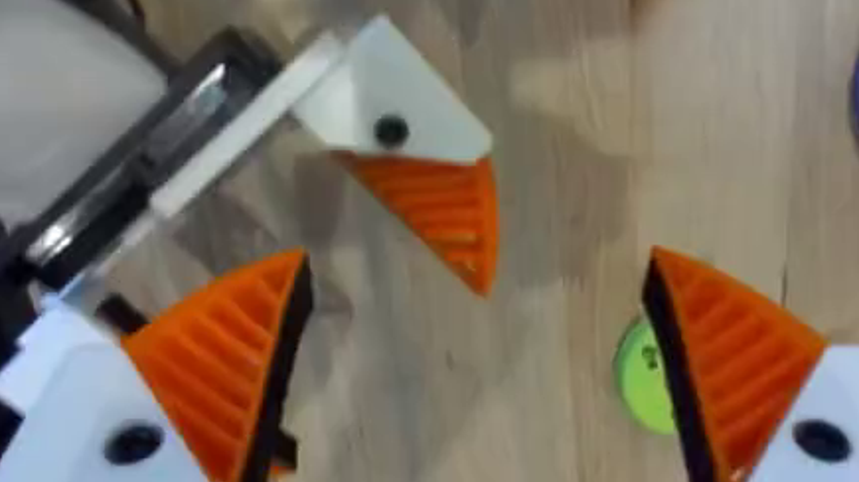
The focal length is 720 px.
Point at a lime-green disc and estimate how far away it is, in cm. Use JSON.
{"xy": [638, 358], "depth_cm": 43.3}
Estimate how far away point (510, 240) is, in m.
0.422
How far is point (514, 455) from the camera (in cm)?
47.4
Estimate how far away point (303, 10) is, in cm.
37.2
